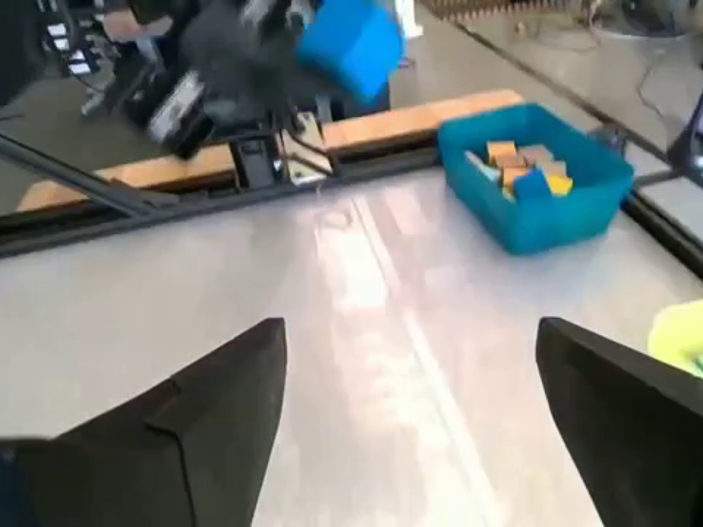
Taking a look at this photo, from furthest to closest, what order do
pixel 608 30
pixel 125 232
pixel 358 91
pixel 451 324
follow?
pixel 608 30, pixel 125 232, pixel 451 324, pixel 358 91

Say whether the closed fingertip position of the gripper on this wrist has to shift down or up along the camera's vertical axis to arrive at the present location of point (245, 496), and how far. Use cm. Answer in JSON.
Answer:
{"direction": "down", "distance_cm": 2.2}

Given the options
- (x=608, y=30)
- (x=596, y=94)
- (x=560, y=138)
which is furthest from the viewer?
(x=608, y=30)

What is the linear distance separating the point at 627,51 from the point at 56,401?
141.79 inches

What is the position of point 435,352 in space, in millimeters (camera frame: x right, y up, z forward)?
(67, -71, 381)

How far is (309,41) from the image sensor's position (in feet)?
0.697

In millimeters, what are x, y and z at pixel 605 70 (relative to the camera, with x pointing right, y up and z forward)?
(1526, 1156, 2816)

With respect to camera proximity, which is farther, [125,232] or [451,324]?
[125,232]

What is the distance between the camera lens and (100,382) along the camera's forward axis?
401 mm

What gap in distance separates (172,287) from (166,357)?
3.74 inches

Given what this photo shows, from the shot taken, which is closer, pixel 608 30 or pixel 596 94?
pixel 596 94

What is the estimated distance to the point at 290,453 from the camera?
0.331m

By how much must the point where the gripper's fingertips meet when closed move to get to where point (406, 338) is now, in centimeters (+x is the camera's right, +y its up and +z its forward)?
(3.4, -4.4, 28.6)

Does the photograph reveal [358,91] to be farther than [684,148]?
No

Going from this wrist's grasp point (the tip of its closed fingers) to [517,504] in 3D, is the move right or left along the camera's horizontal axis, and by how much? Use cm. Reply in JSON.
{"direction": "right", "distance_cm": 8.9}

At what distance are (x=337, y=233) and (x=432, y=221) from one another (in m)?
0.104

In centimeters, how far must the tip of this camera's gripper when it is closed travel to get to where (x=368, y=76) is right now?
14.6

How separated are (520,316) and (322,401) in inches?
6.99

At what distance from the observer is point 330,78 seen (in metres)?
0.218

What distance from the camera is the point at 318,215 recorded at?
21.67 inches

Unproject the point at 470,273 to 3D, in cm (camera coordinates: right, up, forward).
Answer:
(11.2, -0.9, 44.6)

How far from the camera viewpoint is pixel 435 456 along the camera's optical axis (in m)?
0.316

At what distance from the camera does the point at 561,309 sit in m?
0.397

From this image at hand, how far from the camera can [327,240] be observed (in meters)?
0.511

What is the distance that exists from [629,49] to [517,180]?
10.877 feet

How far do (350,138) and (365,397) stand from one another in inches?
16.04

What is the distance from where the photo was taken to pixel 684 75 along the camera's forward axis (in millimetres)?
2629
